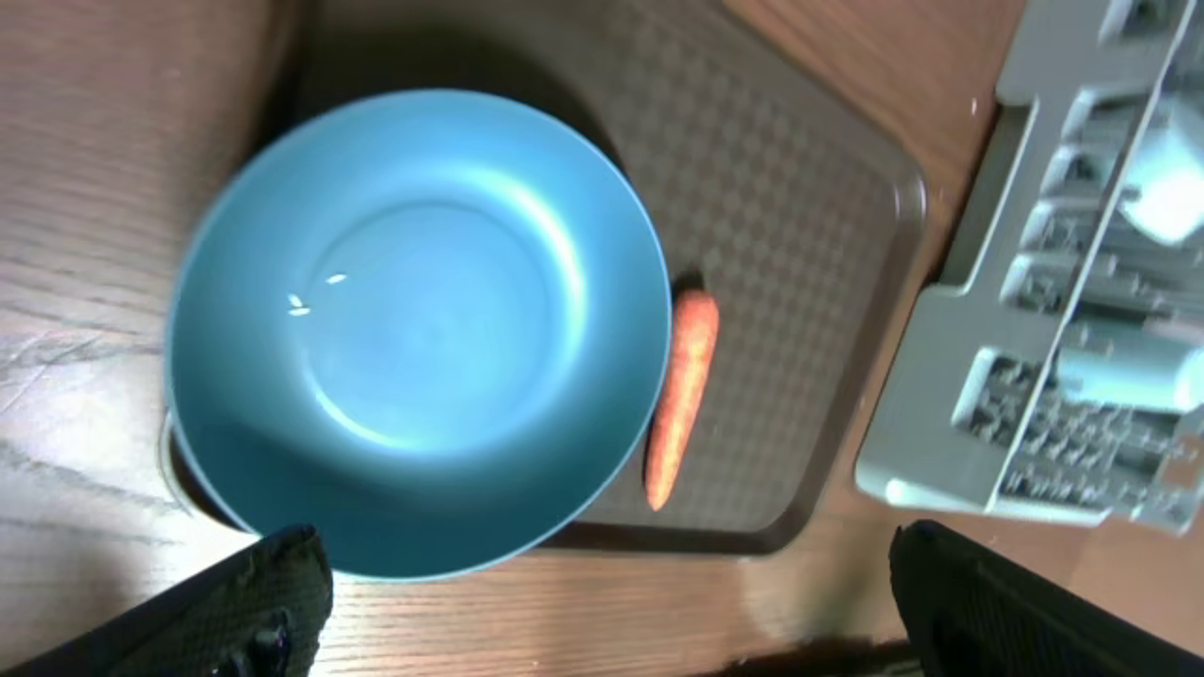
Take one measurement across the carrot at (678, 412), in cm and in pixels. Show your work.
Real span: about 13.3 cm
Edge pixels: (661, 506), (701, 291)
Apparent span = sqrt((701 - 661)^2 + (506 - 291)^2) = 219 px
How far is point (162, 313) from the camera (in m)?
0.232
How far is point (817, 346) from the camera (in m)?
0.430
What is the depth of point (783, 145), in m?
0.367
